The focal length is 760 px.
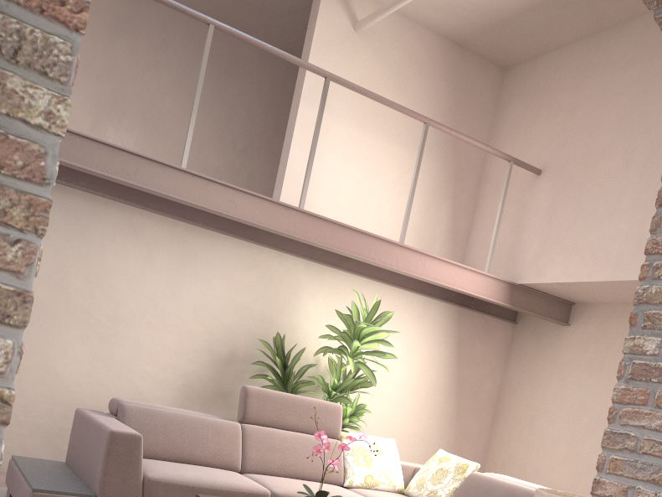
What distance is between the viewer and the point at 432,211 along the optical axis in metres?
7.08

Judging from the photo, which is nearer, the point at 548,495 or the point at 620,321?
the point at 548,495

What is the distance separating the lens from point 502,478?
4.87 m

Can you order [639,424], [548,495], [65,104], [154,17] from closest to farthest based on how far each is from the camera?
[65,104], [639,424], [548,495], [154,17]

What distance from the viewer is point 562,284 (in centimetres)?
608

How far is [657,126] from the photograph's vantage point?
567cm

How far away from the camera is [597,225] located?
587 cm

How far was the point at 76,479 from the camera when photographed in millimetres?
4190

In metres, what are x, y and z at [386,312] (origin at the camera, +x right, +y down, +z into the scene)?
(0.41, 0.47, 5.71)

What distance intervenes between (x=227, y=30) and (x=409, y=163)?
2195mm

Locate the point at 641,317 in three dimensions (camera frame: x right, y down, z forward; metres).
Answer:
(0.98, 0.21, 2.37)

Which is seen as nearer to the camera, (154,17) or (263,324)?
(263,324)

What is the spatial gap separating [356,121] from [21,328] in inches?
225

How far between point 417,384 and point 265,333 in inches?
61.4

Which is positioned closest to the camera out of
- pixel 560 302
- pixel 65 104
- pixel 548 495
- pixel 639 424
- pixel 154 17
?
pixel 65 104

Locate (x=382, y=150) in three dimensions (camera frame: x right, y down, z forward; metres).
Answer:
(0.45, -0.81, 6.87)

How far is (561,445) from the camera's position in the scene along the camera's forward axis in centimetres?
634

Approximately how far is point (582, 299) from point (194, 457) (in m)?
3.65

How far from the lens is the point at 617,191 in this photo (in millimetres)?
5809

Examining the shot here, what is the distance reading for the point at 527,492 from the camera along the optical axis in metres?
4.47

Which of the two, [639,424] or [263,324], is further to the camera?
[263,324]

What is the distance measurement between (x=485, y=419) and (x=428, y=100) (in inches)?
116

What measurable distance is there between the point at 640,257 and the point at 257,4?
4.12 meters
